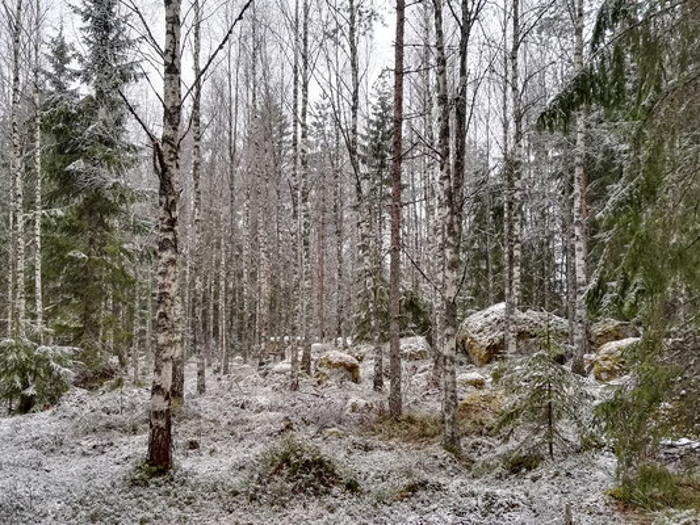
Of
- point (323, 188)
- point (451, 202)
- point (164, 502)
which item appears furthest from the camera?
point (323, 188)

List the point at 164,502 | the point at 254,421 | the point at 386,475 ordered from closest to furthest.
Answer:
1. the point at 164,502
2. the point at 386,475
3. the point at 254,421

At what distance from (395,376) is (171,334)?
4572 mm

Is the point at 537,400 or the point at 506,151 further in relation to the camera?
the point at 506,151

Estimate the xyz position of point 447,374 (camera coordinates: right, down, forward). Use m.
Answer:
(1.47, 1.72, 7.86)

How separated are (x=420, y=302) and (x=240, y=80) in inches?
407

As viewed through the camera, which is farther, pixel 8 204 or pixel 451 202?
pixel 8 204

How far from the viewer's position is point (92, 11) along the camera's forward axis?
46.7 feet

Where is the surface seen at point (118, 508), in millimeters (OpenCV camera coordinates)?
(-2644, 2817, 5517)

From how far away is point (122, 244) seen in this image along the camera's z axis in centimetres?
1632

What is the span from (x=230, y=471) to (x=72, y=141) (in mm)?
13068

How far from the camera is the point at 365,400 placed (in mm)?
10993

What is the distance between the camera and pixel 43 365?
1172 cm

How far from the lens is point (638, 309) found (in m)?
6.11

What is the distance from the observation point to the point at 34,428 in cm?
935

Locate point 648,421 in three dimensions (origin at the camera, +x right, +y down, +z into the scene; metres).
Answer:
(3.07, 1.66, 5.53)

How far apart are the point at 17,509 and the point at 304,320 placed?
1013 centimetres

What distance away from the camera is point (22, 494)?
5.76 meters

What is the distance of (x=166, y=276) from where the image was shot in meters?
6.92

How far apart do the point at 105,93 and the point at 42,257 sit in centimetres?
599

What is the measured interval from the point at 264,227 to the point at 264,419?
889 cm

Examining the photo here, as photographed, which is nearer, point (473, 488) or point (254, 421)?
point (473, 488)

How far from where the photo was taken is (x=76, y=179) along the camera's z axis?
15351 millimetres
